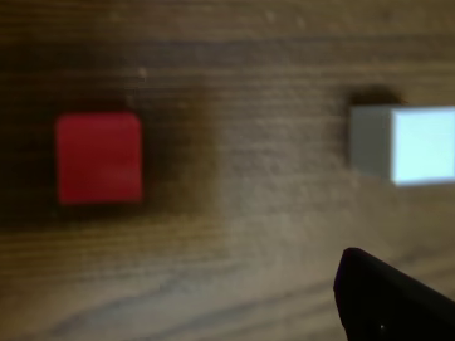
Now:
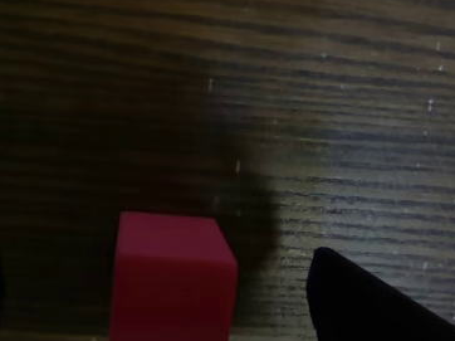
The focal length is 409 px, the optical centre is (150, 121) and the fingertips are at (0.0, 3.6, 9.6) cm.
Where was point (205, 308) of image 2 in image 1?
[124, 152]
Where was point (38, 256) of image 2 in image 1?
[6, 154]
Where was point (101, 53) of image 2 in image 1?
[33, 0]
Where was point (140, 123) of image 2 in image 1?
[68, 49]
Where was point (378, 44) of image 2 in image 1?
out of view
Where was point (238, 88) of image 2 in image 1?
[136, 17]
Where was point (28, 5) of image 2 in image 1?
out of view
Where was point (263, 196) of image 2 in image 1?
[164, 93]
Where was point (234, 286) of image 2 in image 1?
[140, 140]
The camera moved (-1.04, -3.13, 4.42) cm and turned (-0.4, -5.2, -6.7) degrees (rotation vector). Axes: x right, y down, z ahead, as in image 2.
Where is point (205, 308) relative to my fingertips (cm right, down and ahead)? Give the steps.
Match in image 1: (124, 152)
Lens distortion: small
Corrected for the turn = (124, 152) rotated by (0.4, 5.2, 6.7) degrees = (158, 148)
Shift in y = 148 - 308 = -160 px
Pixels from centre = 148 - 121 = 27 px
Depth = (focal length * move down - pixels from centre * move ahead) / shift = (409 * (-3.13) - 27 * 4.42) / (-160) = (-1280.17 - 119.34) / (-160) = -1399.51 / (-160) = 8.7 cm
Right of the camera = (x - centre x) * depth / focal length = (205 - 150) * 8.7 / 409 = 1.2 cm
Down from the camera = (y - centre y) * depth / focal length = (308 - 121) * 8.7 / 409 = 4.0 cm
From the fingertips = (right, down, depth) - fingertips = (1.2, 4.0, 8.7) - (0.0, 3.6, 9.6) = (1.2, 0.4, -0.9) cm
If I closed now, would that point be between the fingertips? yes
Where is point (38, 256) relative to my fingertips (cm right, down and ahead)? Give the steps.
Match in image 1: (6, 154)
Lens distortion: small
Corrected for the turn = (6, 154) rotated by (0.4, 5.2, 6.7) degrees = (44, 136)
Shift in y = 136 - 256 = -120 px
Pixels from centre = 136 - 121 = 15 px
Depth = (focal length * move down - pixels from centre * move ahead) / shift = (409 * (-3.13) - 15 * 4.42) / (-120) = (-1280.17 - 66.3) / (-120) = -1346.47 / (-120) = 11.2 cm
Right of the camera = (x - centre x) * depth / focal length = (38 - 150) * 11.2 / 409 = -3.1 cm
Down from the camera = (y - centre y) * depth / focal length = (256 - 121) * 11.2 / 409 = 3.7 cm
From the fingertips = (right, down, depth) - fingertips = (-3.1, 3.7, 11.2) - (0.0, 3.6, 9.6) = (-3.1, 0.1, 1.6) cm
If I closed now, would that point be between the fingertips? maybe
